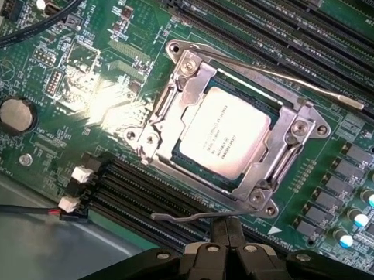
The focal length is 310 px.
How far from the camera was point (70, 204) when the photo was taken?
17.5 cm

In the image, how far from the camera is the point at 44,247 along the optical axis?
18.8 cm

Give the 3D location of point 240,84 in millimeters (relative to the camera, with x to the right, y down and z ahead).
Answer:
(29, -31, 165)

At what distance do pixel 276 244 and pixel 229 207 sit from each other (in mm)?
38

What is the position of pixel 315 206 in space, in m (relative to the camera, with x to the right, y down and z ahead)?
(0.075, 0.038, 0.173)

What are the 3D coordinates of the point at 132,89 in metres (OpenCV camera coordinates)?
(-0.031, -0.029, 0.177)

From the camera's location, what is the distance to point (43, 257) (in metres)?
0.19

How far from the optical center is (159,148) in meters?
0.17

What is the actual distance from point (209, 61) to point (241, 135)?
0.04m

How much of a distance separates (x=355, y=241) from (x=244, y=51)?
131mm

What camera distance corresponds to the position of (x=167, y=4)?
6.00 inches

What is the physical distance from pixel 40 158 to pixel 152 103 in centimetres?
7.9

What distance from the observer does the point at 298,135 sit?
0.16 m

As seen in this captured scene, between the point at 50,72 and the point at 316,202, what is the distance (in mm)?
173

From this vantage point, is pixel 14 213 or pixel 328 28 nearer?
pixel 328 28

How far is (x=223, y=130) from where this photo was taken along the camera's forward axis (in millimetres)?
166

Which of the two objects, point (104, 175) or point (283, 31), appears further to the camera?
point (104, 175)

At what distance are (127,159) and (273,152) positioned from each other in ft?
0.28

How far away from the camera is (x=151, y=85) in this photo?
17.6 cm

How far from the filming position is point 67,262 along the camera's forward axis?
0.620 ft
